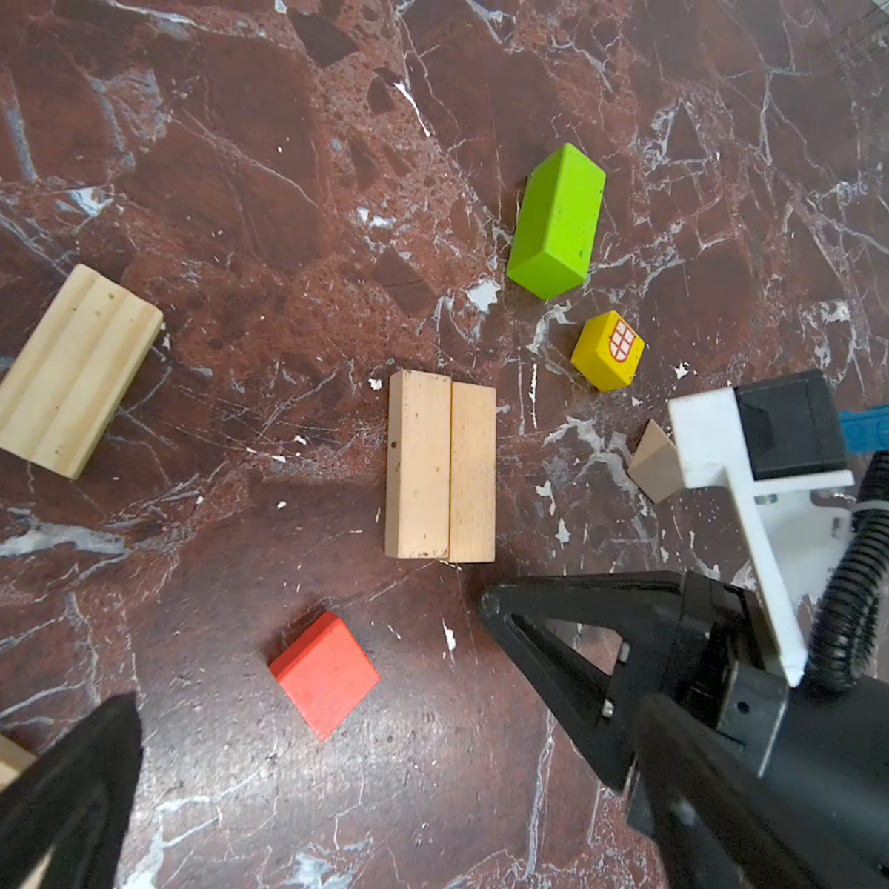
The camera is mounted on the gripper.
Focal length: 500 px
Question: Suppose this picture is shown in a mirrored, selfie-style preview. Does the red cube near (x=324, y=671) appear on the right or left side of the yellow cube near (x=611, y=347)? Answer in JSON.
Answer: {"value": "right"}

Question: Along the image's horizontal, which way should someone push the yellow cube near (x=611, y=347) to move it toward the red cube near (x=324, y=671), right or left? Answer in JSON.
Answer: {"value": "left"}

